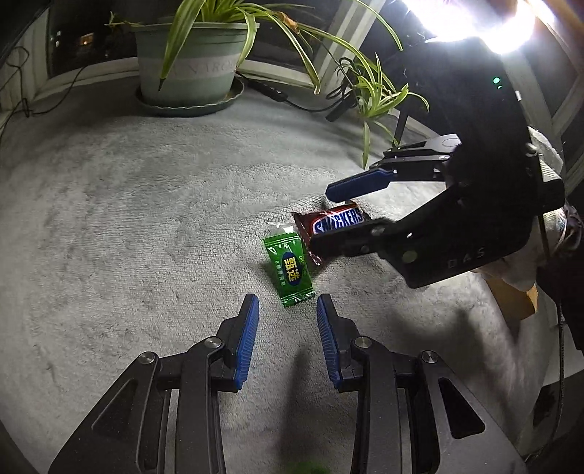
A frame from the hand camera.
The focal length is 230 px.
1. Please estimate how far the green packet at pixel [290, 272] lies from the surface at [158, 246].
92 millimetres.
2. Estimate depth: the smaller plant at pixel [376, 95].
212 millimetres.
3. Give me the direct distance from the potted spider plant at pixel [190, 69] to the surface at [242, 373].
255 millimetres.
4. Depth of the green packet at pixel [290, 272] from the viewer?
146 millimetres.
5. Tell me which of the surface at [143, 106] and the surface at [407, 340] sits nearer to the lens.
The surface at [407, 340].
